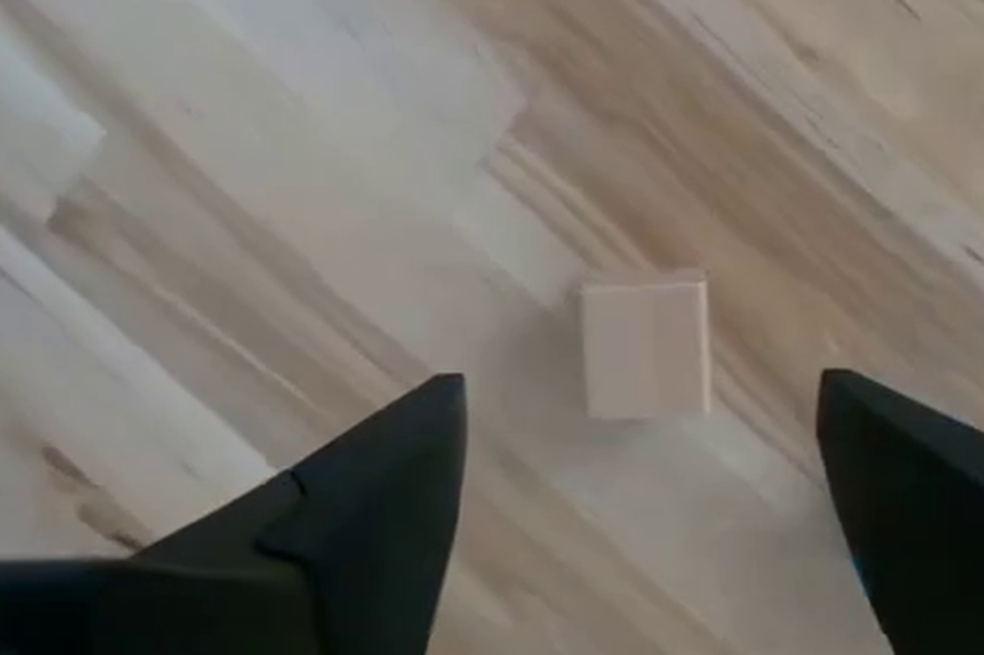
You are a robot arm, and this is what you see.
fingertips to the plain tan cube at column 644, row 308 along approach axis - 60 mm
